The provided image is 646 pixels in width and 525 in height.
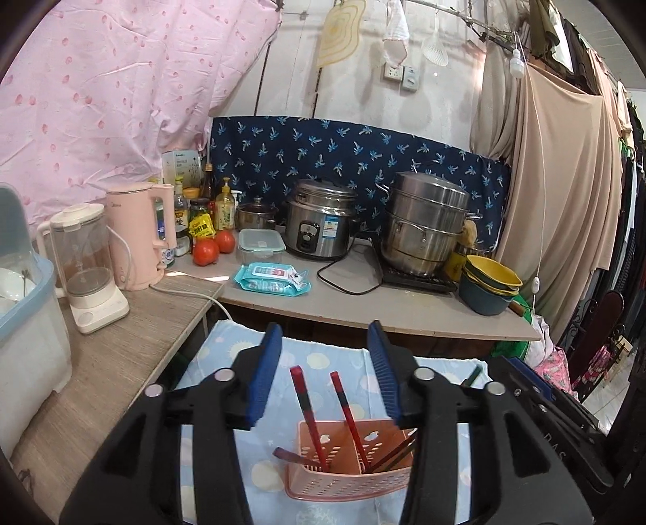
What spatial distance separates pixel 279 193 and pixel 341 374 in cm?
87.7

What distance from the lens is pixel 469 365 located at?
520 mm

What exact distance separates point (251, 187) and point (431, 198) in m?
0.81

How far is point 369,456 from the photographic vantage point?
252 mm

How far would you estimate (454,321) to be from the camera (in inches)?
25.90

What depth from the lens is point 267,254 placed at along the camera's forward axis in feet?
2.44

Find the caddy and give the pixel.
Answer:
(347, 481)

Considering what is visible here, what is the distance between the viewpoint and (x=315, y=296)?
67.1cm

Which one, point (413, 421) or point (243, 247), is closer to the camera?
point (413, 421)

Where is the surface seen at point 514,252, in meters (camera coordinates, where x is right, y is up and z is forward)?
(0.922, 0.047, 0.946)

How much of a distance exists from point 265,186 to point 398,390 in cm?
114.4

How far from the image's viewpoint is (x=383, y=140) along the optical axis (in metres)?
0.95

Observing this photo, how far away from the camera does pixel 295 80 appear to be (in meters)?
0.96

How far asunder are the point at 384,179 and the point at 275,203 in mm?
508

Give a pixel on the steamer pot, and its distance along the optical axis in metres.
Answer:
(424,221), 0.716 metres

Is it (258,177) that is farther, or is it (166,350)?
(258,177)

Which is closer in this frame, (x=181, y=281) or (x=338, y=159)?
(x=181, y=281)

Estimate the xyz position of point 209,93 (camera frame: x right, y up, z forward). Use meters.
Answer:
(-0.467, 0.690, 0.766)

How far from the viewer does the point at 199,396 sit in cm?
6.3
